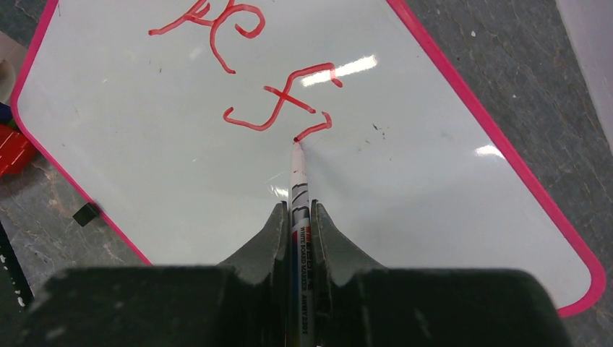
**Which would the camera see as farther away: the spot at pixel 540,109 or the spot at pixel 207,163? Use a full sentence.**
Between the spot at pixel 540,109 and the spot at pixel 207,163, the one lying at greater depth is the spot at pixel 540,109.

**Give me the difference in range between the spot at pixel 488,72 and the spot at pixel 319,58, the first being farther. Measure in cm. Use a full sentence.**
Seen from the camera, the spot at pixel 488,72 lies further off than the spot at pixel 319,58 by about 23.5 centimetres.

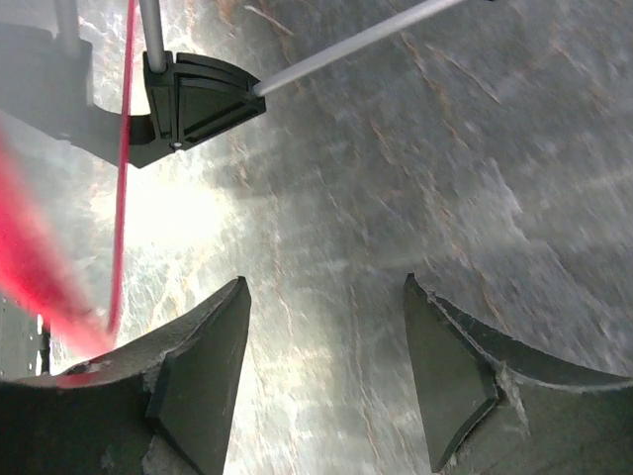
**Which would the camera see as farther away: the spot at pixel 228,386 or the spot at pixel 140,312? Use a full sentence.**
Between the spot at pixel 228,386 and the spot at pixel 140,312, the one lying at greater depth is the spot at pixel 140,312.

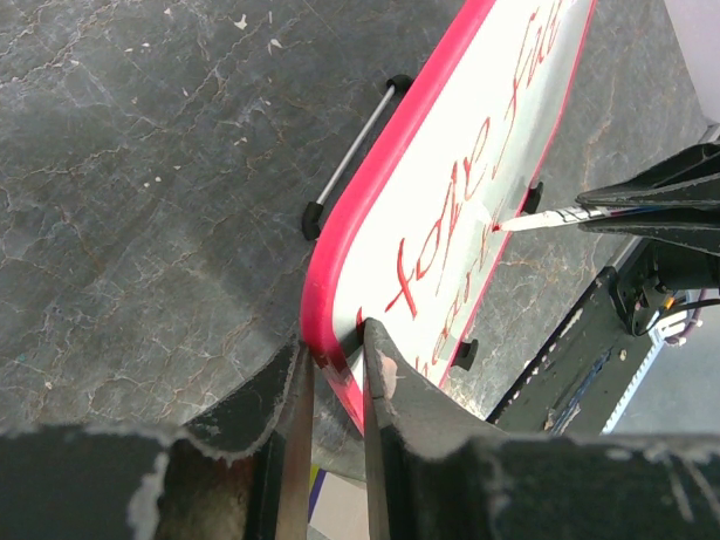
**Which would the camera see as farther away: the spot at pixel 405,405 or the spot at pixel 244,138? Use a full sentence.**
Between the spot at pixel 405,405 and the spot at pixel 244,138, the one lying at greater depth is the spot at pixel 244,138.

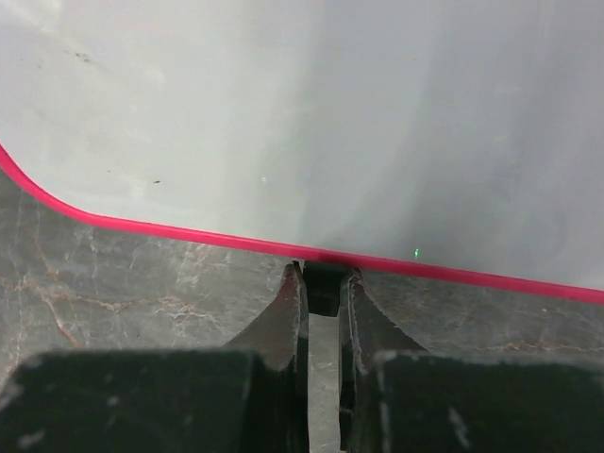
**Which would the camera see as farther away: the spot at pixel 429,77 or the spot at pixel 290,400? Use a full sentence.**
Between the spot at pixel 429,77 and the spot at pixel 290,400, the one lying at greater depth is the spot at pixel 429,77.

